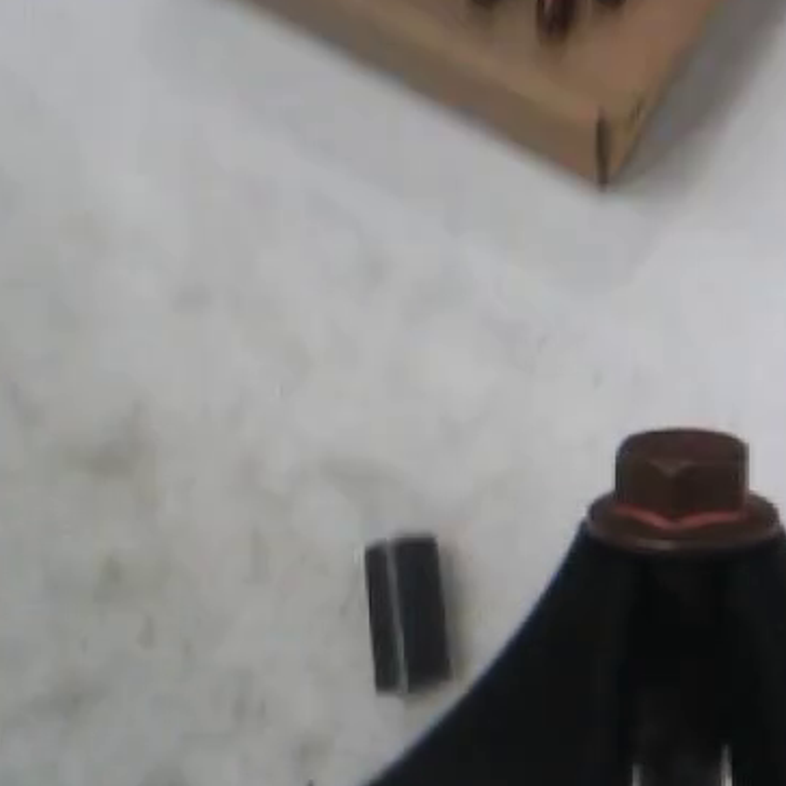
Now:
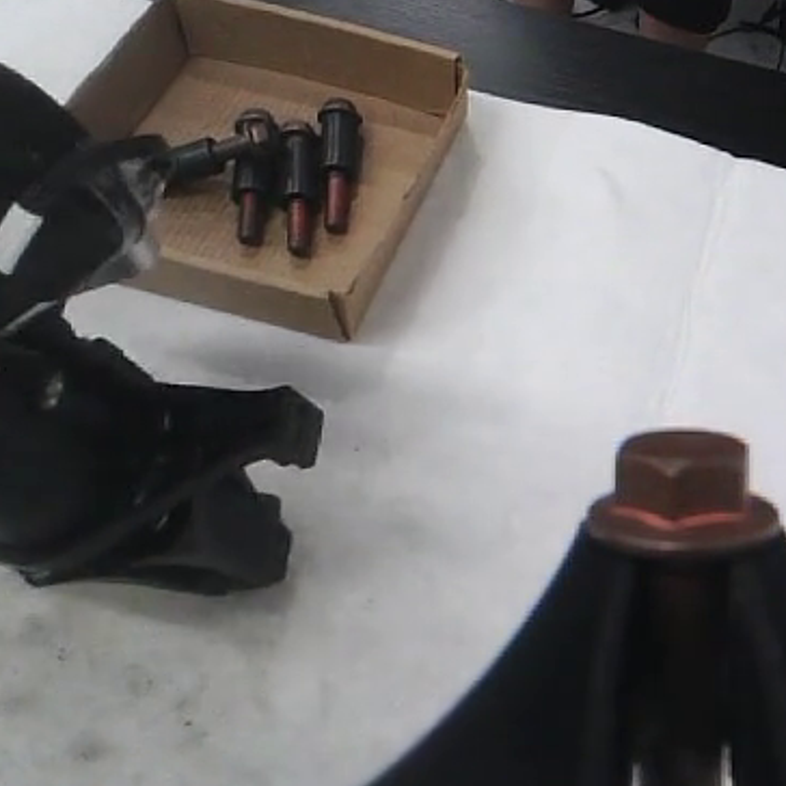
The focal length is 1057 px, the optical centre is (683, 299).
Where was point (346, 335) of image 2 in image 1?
[604, 178]
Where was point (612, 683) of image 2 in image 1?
on the gripper
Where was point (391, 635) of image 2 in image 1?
hidden
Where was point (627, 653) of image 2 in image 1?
on the gripper
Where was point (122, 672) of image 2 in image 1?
[229, 659]
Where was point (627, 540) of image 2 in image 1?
on the gripper
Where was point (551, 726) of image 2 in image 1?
on the gripper
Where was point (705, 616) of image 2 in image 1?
on the gripper
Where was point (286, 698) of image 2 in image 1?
hidden
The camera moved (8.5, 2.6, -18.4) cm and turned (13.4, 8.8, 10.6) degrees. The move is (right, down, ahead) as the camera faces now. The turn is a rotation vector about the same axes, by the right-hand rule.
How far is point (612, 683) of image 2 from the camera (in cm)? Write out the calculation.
In image 1: it moves with the camera, so can't triangulate
Depth by eye ≈ 8.4 cm
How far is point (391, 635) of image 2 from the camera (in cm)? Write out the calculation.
In image 1: hidden, so can't triangulate
Depth by eye ≈ 41.3 cm
